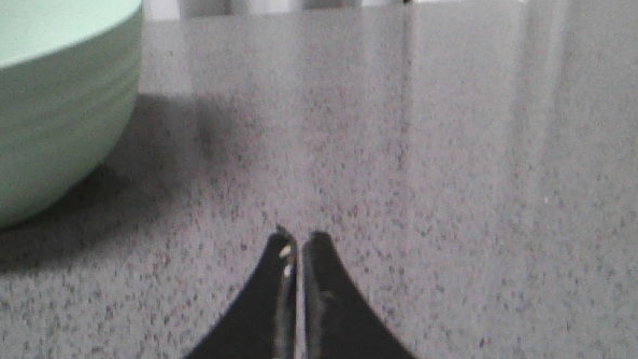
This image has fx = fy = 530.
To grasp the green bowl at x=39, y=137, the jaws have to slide left.
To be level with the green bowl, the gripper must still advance 109 mm.
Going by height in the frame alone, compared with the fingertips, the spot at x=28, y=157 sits higher.
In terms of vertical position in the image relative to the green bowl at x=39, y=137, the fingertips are further down.
